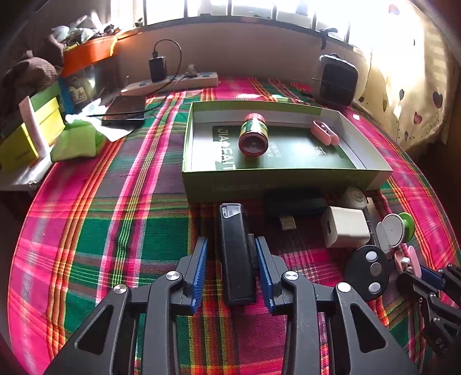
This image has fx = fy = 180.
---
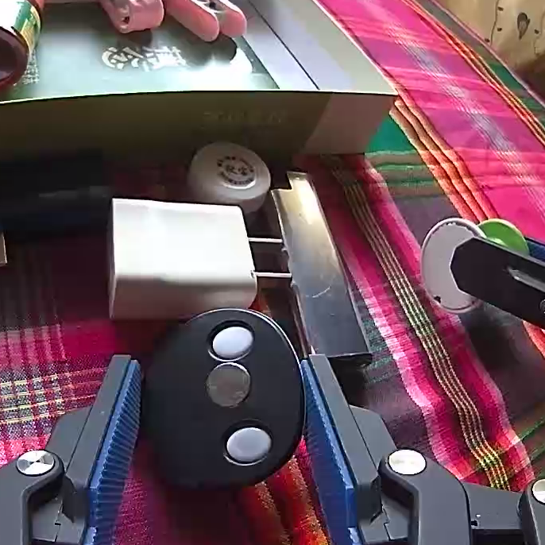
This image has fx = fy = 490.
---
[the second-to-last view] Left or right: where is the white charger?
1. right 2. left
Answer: 1
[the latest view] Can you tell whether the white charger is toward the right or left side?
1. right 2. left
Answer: 2
